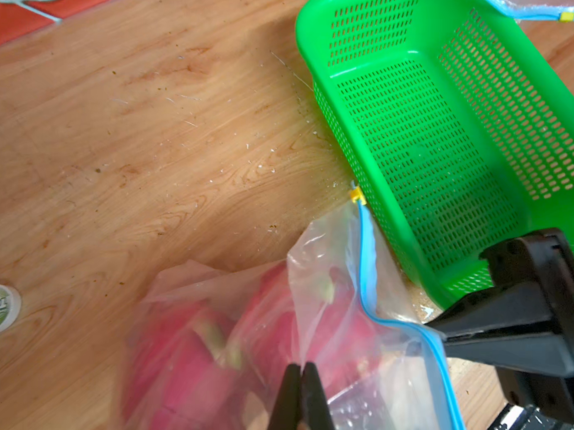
nearer the camera, pixel [315, 212] or pixel [356, 98]: Pixel [315, 212]
nearer the camera, pixel [548, 215] or pixel [70, 37]: Pixel [548, 215]
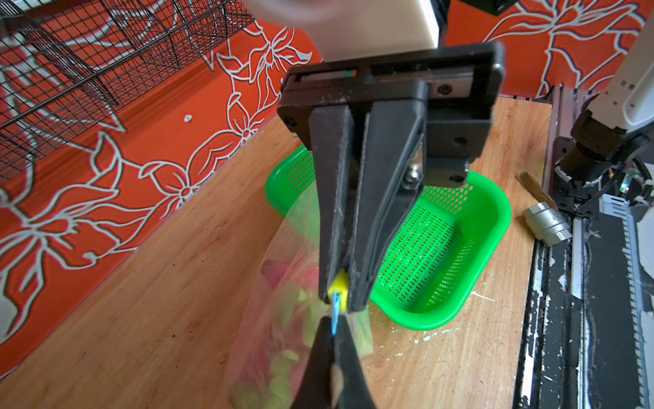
nearer the camera, pixel [591, 120] or pixel [91, 249]: Pixel [591, 120]
nearer the camera, pixel [470, 220] or pixel [548, 376]: Pixel [548, 376]
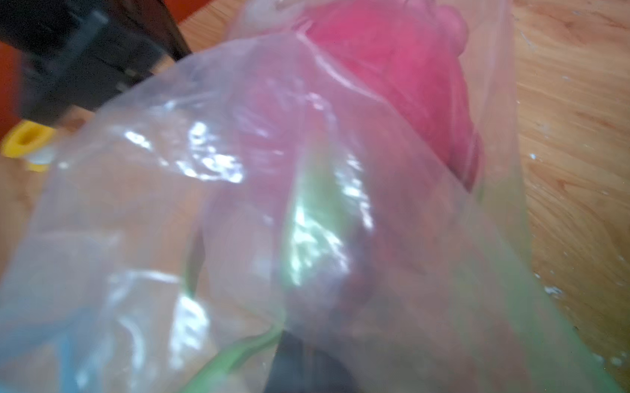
nearer the camera, pixel [511, 179] or pixel [526, 57]: Pixel [511, 179]
nearer the camera, pixel [587, 63] or pixel [546, 160]: Pixel [546, 160]
